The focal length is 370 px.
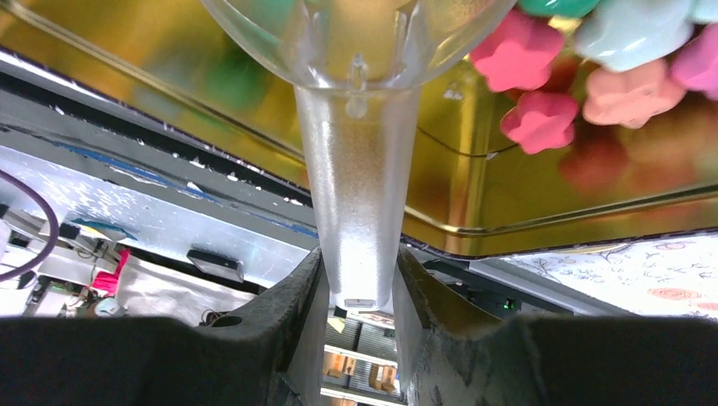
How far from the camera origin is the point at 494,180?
15.6 cm

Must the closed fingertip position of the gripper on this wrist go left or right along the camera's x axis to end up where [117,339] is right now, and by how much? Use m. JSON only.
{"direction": "left", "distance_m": 0.021}

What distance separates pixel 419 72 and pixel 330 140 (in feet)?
0.074

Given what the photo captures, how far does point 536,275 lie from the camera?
354 millimetres

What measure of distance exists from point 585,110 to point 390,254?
0.245ft

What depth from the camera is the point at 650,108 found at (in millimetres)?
103

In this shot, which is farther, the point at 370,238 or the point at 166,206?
the point at 166,206

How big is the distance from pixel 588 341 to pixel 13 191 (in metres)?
0.669

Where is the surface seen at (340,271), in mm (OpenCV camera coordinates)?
(-7, 20, 116)

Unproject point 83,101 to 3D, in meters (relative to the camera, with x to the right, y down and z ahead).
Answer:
(-0.183, -0.069, 0.237)

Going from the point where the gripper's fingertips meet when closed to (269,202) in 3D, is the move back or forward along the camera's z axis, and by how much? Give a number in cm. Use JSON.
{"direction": "forward", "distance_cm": 15.4}

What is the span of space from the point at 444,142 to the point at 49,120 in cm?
26.9

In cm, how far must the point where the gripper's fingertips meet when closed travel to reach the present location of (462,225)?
4.6

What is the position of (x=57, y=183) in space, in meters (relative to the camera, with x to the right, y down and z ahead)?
(-0.329, -0.025, 0.391)

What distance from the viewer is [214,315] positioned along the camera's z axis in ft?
3.204

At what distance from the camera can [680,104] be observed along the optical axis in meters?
0.107

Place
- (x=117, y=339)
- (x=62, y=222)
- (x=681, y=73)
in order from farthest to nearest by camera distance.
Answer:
1. (x=62, y=222)
2. (x=681, y=73)
3. (x=117, y=339)

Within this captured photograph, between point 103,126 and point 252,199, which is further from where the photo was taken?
point 252,199

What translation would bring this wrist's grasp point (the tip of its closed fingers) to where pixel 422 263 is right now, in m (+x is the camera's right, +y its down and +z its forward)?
(0.058, 0.035, 0.200)

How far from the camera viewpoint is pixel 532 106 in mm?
117

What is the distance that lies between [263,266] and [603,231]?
1.707ft

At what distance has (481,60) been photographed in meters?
0.100

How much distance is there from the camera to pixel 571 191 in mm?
127

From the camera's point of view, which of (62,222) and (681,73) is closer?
(681,73)

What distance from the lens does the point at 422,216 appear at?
6.21 inches

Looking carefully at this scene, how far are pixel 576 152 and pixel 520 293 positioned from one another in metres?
0.288

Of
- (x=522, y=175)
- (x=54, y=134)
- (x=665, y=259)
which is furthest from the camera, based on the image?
(x=54, y=134)
